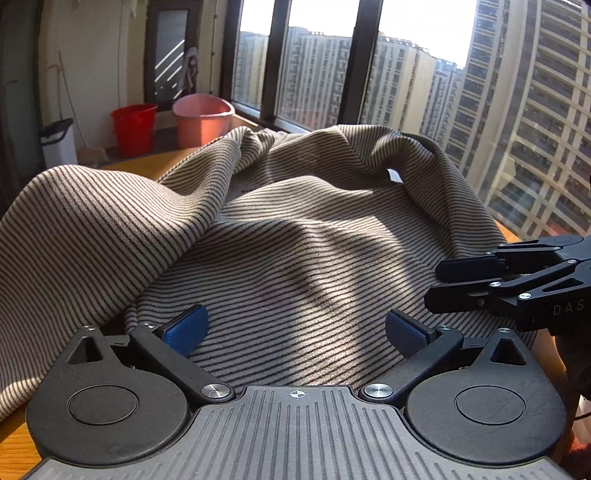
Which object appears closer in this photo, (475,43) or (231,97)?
(475,43)

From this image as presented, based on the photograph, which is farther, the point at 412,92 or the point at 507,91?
the point at 412,92

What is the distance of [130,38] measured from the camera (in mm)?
1298

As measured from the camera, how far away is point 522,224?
74.1cm

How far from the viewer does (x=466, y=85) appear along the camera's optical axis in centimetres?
73.4

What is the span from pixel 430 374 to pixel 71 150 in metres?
1.883

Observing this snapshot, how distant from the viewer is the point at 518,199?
0.729m

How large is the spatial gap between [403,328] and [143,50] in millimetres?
2312

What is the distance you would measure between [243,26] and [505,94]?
6.247ft

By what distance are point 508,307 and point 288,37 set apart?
5.818ft

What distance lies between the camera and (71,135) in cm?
114.6

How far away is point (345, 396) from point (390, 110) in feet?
3.982

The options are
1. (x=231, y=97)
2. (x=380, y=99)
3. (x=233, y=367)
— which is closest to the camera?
(x=233, y=367)

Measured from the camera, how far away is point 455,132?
84.8cm

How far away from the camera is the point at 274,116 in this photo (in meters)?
1.673

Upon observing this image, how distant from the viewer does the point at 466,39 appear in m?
0.641

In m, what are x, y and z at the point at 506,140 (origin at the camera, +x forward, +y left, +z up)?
(0.693, -0.727, 0.357)

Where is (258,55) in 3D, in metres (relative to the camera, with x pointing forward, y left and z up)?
(1.607, 0.265, 1.326)

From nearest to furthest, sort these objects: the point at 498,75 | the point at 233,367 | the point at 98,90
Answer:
the point at 233,367
the point at 498,75
the point at 98,90

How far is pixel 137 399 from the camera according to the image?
51mm

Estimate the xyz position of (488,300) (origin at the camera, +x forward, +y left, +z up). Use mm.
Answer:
(130, -112, -33)

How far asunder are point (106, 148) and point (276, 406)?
7.380 feet

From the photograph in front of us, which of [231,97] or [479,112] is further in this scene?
[231,97]
